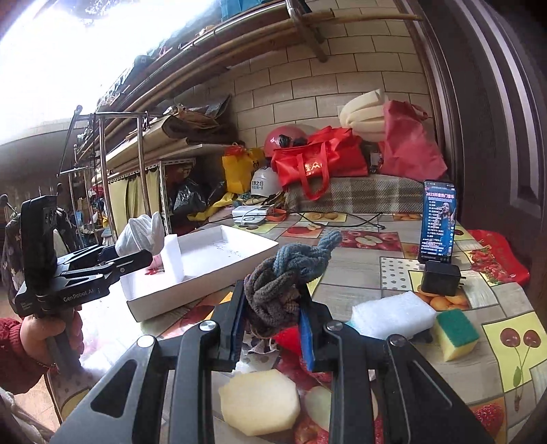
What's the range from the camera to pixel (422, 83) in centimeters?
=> 71.6 centimeters
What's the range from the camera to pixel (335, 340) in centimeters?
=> 7.1 centimeters
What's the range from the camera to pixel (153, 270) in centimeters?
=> 42.5 centimeters
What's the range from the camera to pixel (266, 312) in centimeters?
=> 10.2 centimeters
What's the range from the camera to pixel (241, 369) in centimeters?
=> 19.0 centimeters
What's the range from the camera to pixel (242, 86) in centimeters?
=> 119.6 centimeters
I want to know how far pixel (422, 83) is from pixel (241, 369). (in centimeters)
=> 140.5 centimeters
